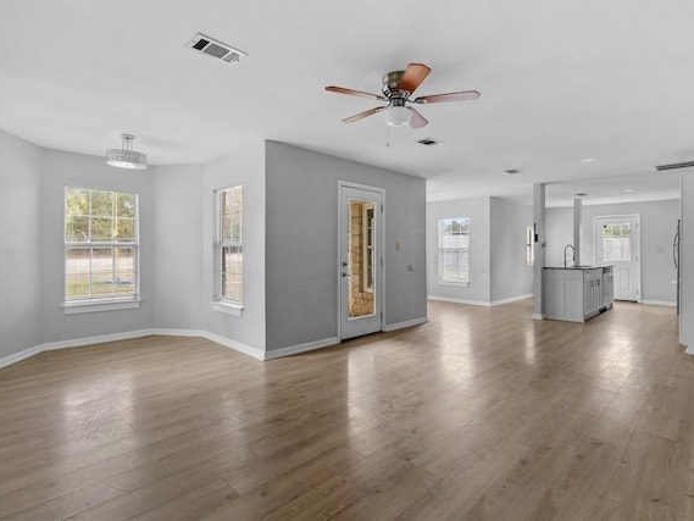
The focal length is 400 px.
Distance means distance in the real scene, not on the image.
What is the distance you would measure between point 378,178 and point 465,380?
3.32m

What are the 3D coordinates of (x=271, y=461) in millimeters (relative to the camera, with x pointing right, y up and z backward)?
(-454, -1217, -2404)

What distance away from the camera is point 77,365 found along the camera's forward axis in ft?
14.6

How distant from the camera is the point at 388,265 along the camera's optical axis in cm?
619

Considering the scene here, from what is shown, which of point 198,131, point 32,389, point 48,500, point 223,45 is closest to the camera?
point 48,500

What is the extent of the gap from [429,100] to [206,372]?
3380mm

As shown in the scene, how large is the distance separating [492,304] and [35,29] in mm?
8638

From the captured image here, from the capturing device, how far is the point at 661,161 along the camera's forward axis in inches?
216

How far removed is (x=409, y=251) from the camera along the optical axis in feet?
21.6

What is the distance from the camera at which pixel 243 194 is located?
5.00m

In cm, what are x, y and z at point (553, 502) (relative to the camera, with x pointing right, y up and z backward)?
(104, -122, -198)

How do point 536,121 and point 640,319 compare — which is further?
point 640,319

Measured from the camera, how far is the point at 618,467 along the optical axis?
227 cm

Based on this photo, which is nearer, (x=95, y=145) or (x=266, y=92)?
(x=266, y=92)

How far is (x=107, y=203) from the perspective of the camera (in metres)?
5.62

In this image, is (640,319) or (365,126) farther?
(640,319)

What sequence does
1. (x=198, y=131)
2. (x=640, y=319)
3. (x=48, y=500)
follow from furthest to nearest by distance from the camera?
(x=640, y=319), (x=198, y=131), (x=48, y=500)

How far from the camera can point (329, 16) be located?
85.1 inches

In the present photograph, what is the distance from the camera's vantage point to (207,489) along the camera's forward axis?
2.13 metres

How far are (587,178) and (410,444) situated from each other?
6.24 meters

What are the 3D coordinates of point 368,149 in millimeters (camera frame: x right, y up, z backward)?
(282, 1396, -4971)

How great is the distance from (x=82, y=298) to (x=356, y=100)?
459 cm

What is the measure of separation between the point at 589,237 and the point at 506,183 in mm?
4545
